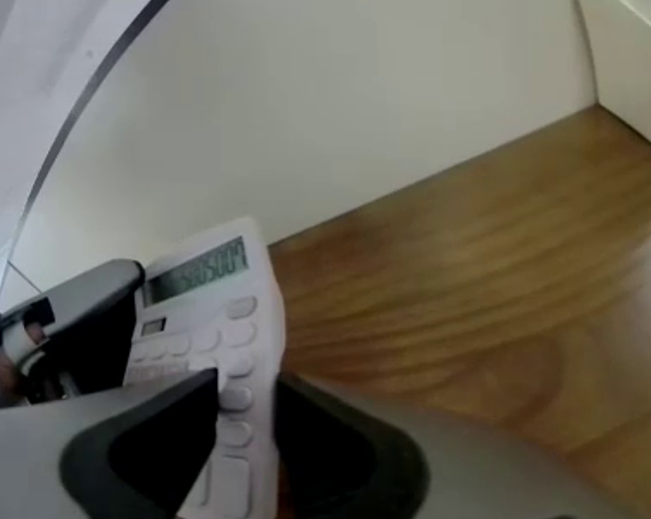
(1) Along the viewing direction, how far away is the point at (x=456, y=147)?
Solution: 21.8 cm
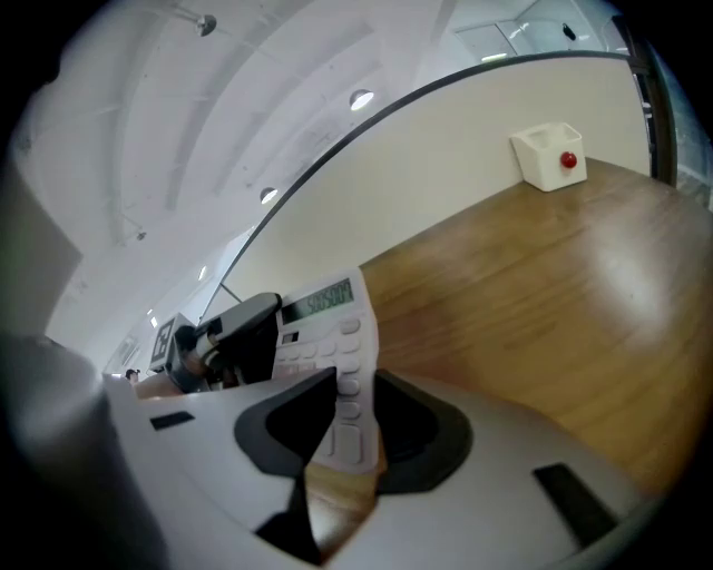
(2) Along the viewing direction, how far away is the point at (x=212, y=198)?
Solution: 302.4 cm
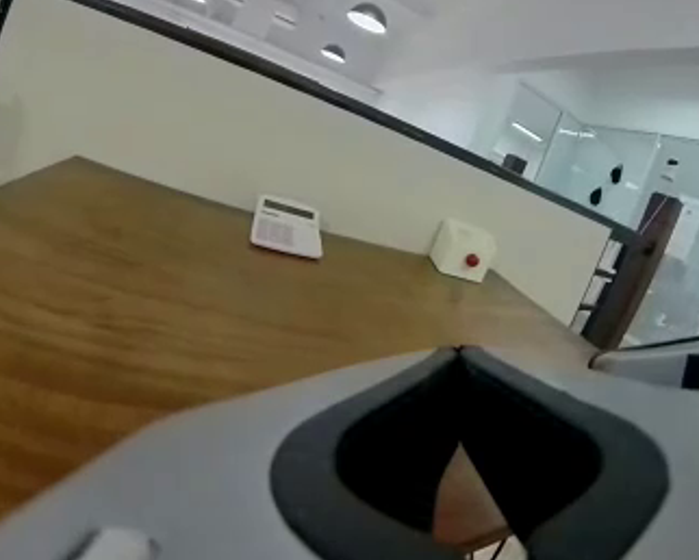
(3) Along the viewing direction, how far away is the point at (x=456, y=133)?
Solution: 341.5 cm
